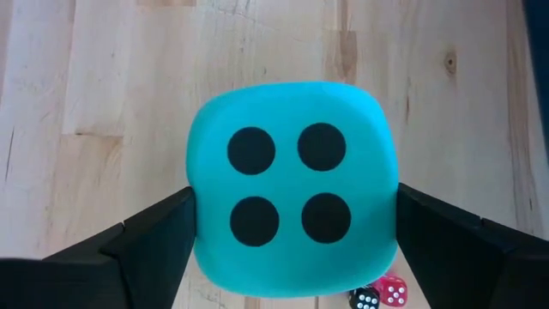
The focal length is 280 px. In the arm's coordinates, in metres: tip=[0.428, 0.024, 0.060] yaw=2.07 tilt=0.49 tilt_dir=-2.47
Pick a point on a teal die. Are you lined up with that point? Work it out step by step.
Teal die: at (292, 172)
Going straight down, the gripper lands at: (300, 200)
Gap right in the image ≈ -0.003 m
Gap up in the image ≈ 0.011 m
Image right, in the arm's axes = (cos(yaw), sin(yaw)) = (cos(2.07), sin(2.07)) = (-0.479, 0.878)
Image up, in the arm's axes = (-sin(yaw), cos(yaw)) = (-0.878, -0.479)
Move = gap right * image right + gap up * image up = -0.003 * (-0.479, 0.878) + 0.011 * (-0.878, -0.479) = (-0.008, -0.008) m
Target = tip + move = (0.428, 0.024) + (-0.008, -0.008) = (0.420, 0.016) m
Length of the move = sqrt((-0.008)^2 + (-0.008)^2) = 0.011 m
Lined up (within 0.02 m)? 0.011 < 0.02, so yes
